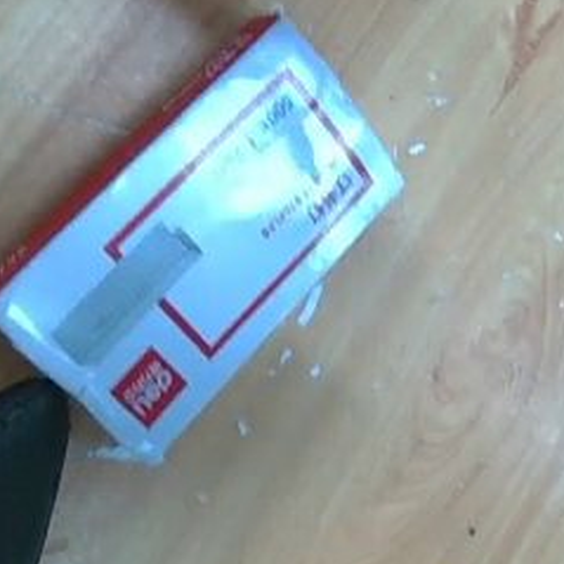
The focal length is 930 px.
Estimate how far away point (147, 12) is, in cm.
15.1
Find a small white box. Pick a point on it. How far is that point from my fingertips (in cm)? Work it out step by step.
Where the fingertips would meet: pixel (323, 411), depth: about 14.9 cm
Small white box: pixel (154, 282), depth: about 14.6 cm
Ahead = object depth - fingertip depth = 14.6 - 14.9 = -0.3 cm
Right of the fingertips: about -2.7 cm
Down from the fingertips: about -2.1 cm
Straight-line distance = sqrt(ahead^2 + right^2 + down^2) = sqrt((-0.3)^2 + (-2.7)^2 + (-2.1)^2) = 3.4 cm
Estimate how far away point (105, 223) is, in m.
0.14
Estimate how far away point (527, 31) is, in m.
0.20
